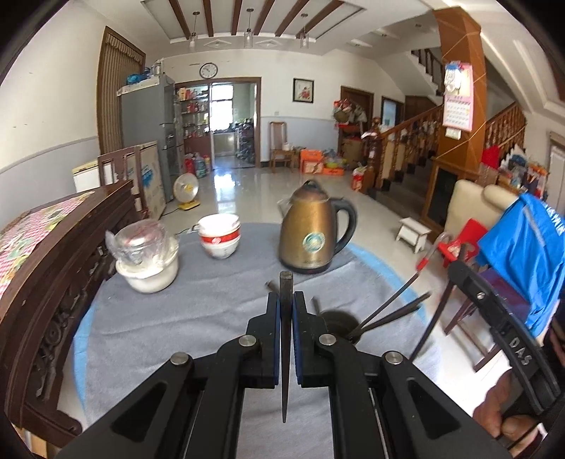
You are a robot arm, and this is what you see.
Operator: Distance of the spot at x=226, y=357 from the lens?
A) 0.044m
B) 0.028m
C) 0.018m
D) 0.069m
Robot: D
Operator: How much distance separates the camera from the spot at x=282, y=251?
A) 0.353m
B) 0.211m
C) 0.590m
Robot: C
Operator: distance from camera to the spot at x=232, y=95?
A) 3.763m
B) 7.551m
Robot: A
